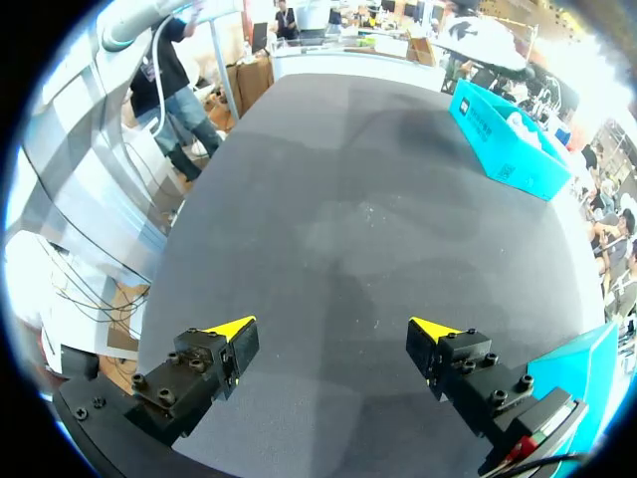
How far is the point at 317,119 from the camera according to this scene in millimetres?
451

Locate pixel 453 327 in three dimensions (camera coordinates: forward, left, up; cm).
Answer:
(23.7, -16.6, -11.3)

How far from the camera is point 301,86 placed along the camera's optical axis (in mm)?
582

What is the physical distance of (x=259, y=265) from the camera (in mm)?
276

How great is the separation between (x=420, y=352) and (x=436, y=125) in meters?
0.606

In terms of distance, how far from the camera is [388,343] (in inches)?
9.10

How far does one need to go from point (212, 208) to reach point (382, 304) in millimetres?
315

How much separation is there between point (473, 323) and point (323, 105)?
2.015ft

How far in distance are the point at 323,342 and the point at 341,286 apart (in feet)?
0.245

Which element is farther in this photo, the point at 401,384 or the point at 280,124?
the point at 280,124

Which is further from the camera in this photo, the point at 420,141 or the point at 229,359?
the point at 420,141

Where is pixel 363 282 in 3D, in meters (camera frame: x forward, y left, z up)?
(0.268, -0.040, -0.049)

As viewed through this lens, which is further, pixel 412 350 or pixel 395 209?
pixel 395 209

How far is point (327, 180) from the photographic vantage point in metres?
0.349

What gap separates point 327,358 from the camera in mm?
223

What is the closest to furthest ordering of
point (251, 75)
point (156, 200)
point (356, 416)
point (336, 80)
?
point (356, 416)
point (336, 80)
point (156, 200)
point (251, 75)

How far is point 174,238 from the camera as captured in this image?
292 mm

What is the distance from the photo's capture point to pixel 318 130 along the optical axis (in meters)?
0.426

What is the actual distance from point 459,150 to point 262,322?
1.839 ft

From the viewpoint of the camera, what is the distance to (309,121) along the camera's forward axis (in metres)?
0.447

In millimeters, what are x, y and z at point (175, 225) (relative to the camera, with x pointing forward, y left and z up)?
(304, 288, 36)

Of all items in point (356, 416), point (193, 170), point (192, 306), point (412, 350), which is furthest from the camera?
point (193, 170)

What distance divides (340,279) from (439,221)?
0.633ft
